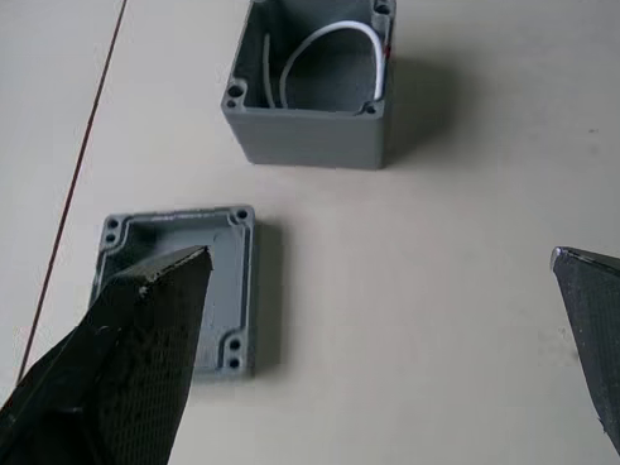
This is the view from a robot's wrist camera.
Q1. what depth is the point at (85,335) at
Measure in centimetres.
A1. approximately 6.6 cm

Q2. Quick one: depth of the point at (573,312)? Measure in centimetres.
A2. approximately 9.5 cm

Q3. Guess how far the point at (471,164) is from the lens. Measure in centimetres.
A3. approximately 23.8 cm

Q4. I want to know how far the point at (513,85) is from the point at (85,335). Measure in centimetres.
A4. approximately 24.7 cm

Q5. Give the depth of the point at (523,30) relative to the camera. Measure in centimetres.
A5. approximately 26.5 cm

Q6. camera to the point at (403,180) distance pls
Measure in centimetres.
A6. approximately 24.0 cm

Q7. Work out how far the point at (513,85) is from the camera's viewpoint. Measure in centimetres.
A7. approximately 25.2 cm

